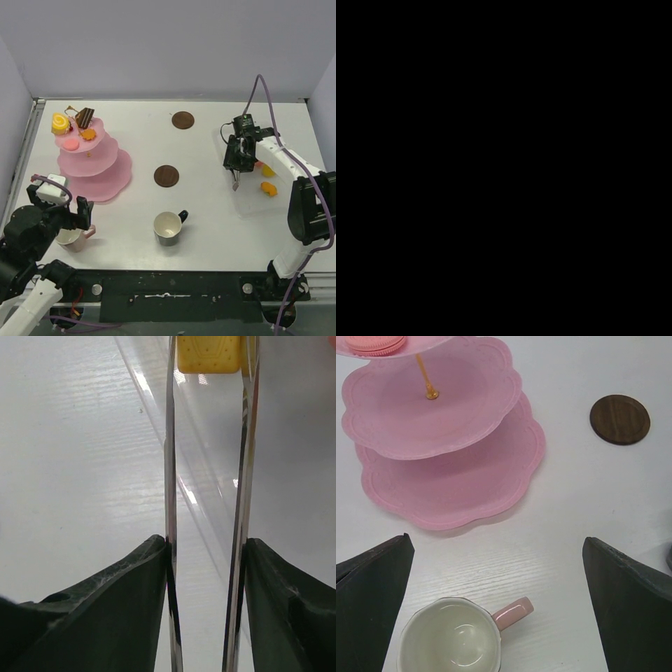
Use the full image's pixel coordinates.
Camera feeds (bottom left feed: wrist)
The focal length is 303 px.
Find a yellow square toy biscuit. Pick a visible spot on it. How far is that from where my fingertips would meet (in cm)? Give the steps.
Where the fingertips would meet: at (205, 539), depth ≈ 14.9 cm
Yellow square toy biscuit: at (209, 353), depth ≈ 16.9 cm
Forward = object depth − fingertip depth = 16.9 − 14.9 = 2.0 cm
Right of the fingertips ≈ 0.2 cm
Down from the fingertips ≈ -10.2 cm
Distance = √(forward² + right² + down²) = √(2.0² + 0.2² + (-10.2)²) = 10.4 cm
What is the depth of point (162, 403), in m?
0.19
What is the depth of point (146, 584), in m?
0.10
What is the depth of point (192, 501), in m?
0.22
